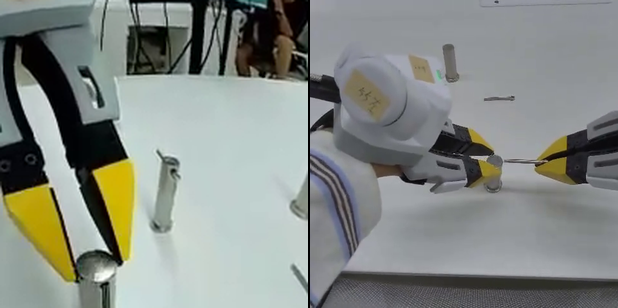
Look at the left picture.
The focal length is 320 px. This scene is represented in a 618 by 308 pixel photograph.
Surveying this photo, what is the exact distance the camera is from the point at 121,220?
147mm

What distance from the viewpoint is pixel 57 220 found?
0.13 metres

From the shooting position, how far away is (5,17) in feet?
0.42

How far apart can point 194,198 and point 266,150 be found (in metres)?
0.15

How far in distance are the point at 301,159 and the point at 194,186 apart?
17.4 cm

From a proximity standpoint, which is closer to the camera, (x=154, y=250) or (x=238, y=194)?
(x=154, y=250)

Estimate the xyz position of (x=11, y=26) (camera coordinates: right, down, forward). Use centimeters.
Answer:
(-6.4, -6.5, 13.8)

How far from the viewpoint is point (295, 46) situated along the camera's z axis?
2.06m

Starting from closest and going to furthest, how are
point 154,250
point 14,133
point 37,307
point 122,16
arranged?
point 14,133 → point 37,307 → point 154,250 → point 122,16

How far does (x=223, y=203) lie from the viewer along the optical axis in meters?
0.30

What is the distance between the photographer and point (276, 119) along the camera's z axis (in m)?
0.49

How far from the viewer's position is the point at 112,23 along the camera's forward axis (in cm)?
180.3

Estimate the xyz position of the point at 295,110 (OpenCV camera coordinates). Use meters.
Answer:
(0.255, -0.087, 0.544)

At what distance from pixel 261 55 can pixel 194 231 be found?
212.1 cm

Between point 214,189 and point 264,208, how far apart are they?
0.05 m

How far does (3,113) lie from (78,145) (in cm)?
3.8

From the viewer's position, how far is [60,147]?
35.6cm

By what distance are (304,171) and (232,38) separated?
1982mm

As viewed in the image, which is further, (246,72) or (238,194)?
(246,72)

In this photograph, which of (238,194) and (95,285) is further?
(238,194)

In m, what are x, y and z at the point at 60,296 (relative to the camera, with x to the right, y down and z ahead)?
(-0.061, 0.094, 0.192)

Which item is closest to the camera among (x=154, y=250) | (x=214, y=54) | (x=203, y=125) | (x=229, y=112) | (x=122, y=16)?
(x=154, y=250)

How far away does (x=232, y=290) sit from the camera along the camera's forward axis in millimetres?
213
